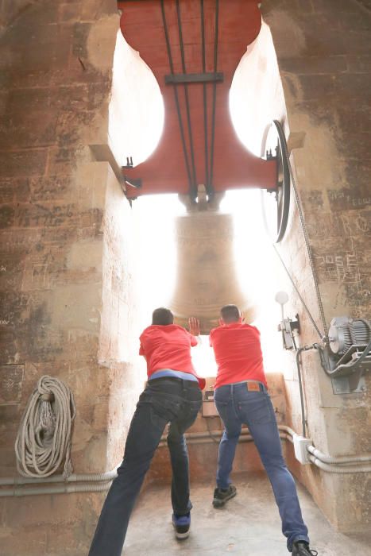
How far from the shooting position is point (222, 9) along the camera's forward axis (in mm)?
2867

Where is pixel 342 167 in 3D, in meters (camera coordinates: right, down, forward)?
(1.26, -0.89, 2.60)

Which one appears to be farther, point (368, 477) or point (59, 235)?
point (59, 235)

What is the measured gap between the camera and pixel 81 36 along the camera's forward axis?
317cm

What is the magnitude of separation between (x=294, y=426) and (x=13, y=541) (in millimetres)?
2191

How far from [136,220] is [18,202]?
49.7 inches

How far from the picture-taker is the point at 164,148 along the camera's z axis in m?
2.97

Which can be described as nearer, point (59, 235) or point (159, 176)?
point (59, 235)

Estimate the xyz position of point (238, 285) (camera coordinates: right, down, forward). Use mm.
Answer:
(505, 72, 3053)

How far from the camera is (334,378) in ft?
7.02

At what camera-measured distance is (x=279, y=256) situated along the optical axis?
2.98 metres

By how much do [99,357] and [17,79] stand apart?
8.88ft

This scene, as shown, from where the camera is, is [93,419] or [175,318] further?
[175,318]

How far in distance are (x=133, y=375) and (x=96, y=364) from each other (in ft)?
2.54

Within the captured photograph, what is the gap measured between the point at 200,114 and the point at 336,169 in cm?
129

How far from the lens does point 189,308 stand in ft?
9.88

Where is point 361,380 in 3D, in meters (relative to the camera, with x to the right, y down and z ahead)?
(1.16, 0.68, 2.12)

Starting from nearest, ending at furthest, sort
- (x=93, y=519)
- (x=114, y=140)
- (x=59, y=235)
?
(x=93, y=519), (x=59, y=235), (x=114, y=140)

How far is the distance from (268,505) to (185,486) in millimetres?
771

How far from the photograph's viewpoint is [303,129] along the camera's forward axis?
8.82ft

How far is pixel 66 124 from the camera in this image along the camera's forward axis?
276 centimetres

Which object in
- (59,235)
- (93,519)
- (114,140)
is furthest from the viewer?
(114,140)

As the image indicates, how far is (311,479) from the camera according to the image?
92.7 inches
